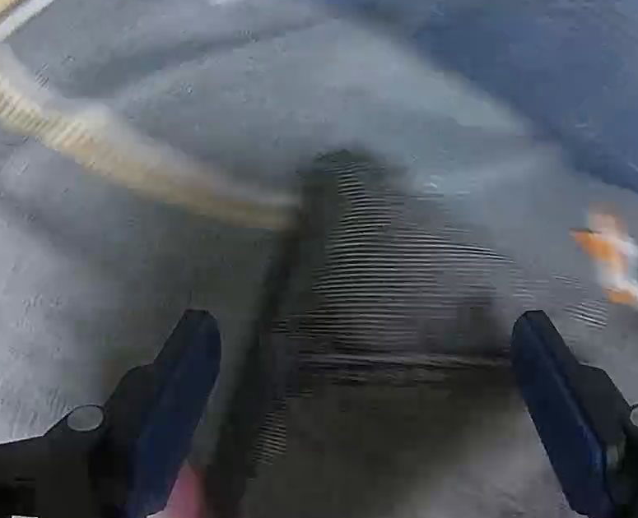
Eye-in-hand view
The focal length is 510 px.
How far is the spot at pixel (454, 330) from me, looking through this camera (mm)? The spot at pixel (454, 330) lies at roughly 141 millimetres from the camera.
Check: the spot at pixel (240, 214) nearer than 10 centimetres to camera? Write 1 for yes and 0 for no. 0
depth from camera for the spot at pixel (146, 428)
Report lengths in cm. In this image, the depth of the spot at pixel (146, 428) is roughly 7.8 centimetres.
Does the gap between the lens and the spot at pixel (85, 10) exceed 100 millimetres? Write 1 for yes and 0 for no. 1
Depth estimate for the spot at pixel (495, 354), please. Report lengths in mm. The z-distance from the camera to the spot at pixel (495, 354) is 139 millimetres.
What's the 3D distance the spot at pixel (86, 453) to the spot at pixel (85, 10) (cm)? The vector from the spot at pixel (86, 453) to the spot at pixel (85, 10) has a length of 19.4 centimetres.
